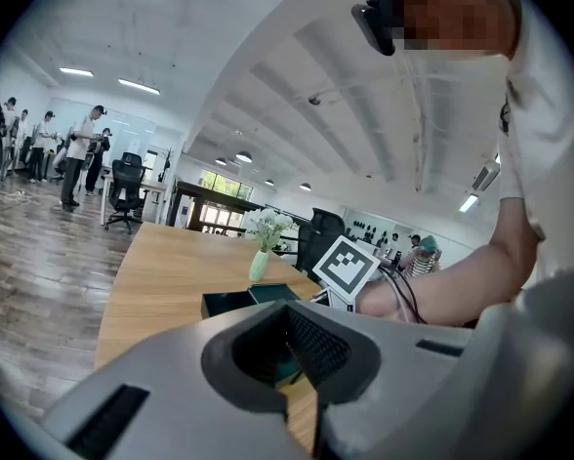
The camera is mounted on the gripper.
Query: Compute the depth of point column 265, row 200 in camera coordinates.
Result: Roughly 6.223 m.
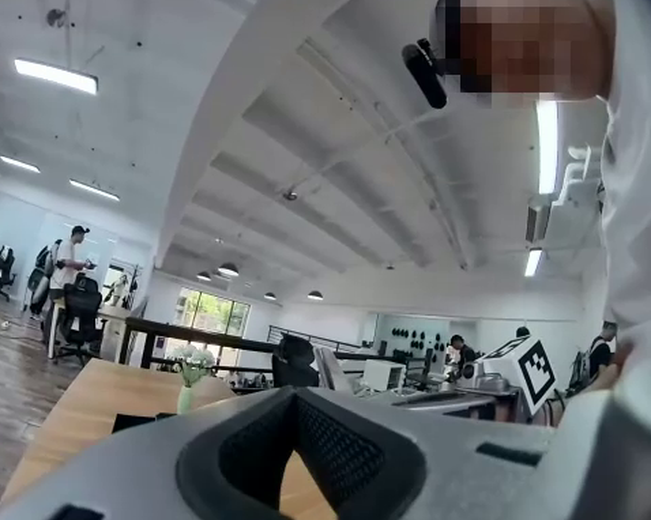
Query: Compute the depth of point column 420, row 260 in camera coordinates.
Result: Roughly 5.443 m.
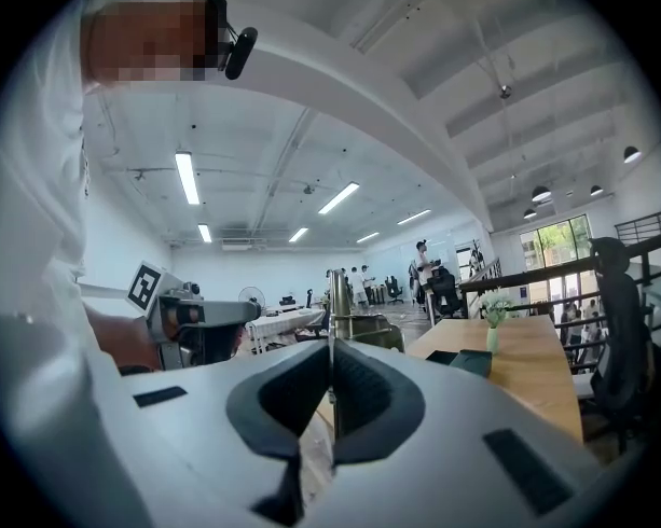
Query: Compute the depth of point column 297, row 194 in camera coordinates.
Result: Roughly 3.788 m.
